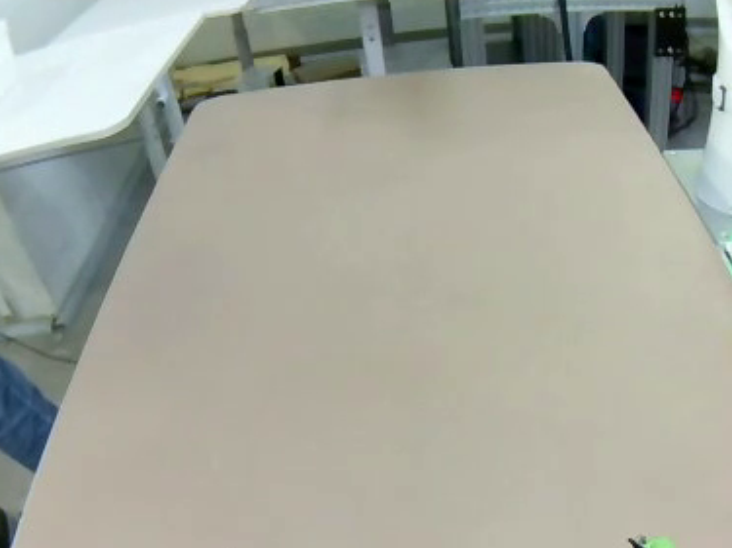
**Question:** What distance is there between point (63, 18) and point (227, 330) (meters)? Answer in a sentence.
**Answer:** A straight line from point (63, 18) to point (227, 330) would be 2.33 m long.

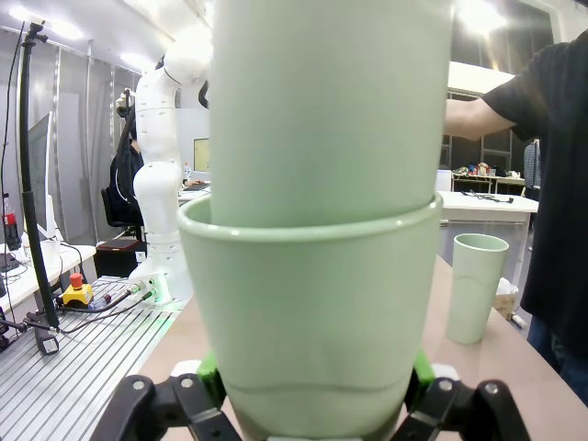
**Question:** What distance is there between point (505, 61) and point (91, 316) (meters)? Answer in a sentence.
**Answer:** A straight line from point (505, 61) to point (91, 316) would be 6.69 m long.

